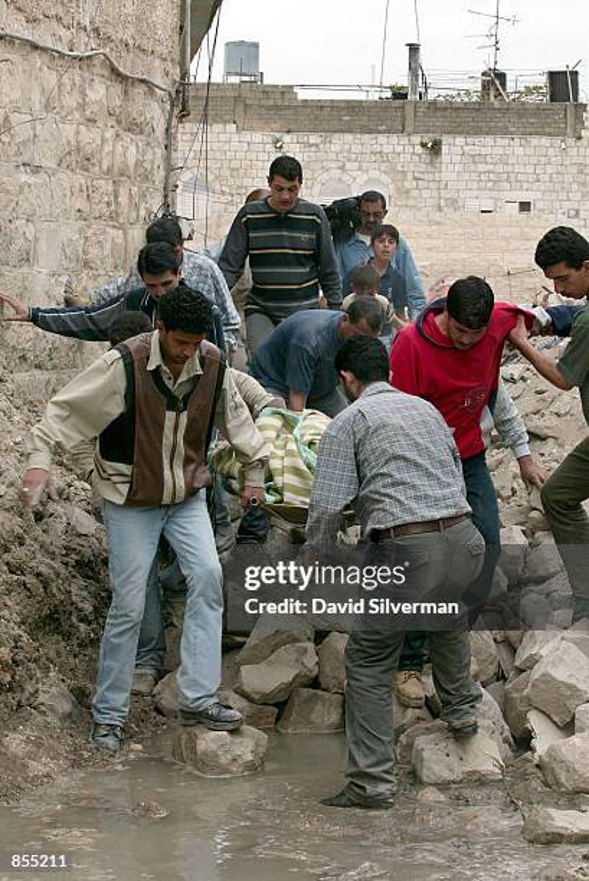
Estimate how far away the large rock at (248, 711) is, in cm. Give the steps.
Edge pixels: (220, 699), (276, 720)
Real size ≈ 27.8 cm
Apparent size = √((276 − 220)² + (720 − 699)²) = 60 px
Focal length ≈ 1560 px
Distance = focal length × real size ÷ apparent size = 1560 × 27.8 ÷ 60 = 722.8 cm
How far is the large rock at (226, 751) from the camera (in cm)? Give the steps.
Edge pixels: (173, 753), (267, 749)
Real size ≈ 39.3 cm
Apparent size = √((267 − 173)² + (753 − 749)²) = 94 px
Distance = focal length × real size ÷ apparent size = 1560 × 39.3 ÷ 94 = 652.2 cm
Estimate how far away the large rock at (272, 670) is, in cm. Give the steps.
Edge pixels: (238, 692), (317, 655)
Real size ≈ 40.4 cm
Apparent size = √((317 − 238)² + (692 − 655)²) = 87 px
Distance = focal length × real size ÷ apparent size = 1560 × 40.4 ÷ 87 = 724.4 cm
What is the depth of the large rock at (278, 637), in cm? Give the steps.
Edge pixels: (237, 657), (312, 627)
Real size ≈ 39.6 cm
Apparent size = √((312 − 237)² + (657 − 627)²) = 81 px
Distance = focal length × real size ÷ apparent size = 1560 × 39.6 ÷ 81 = 762.7 cm
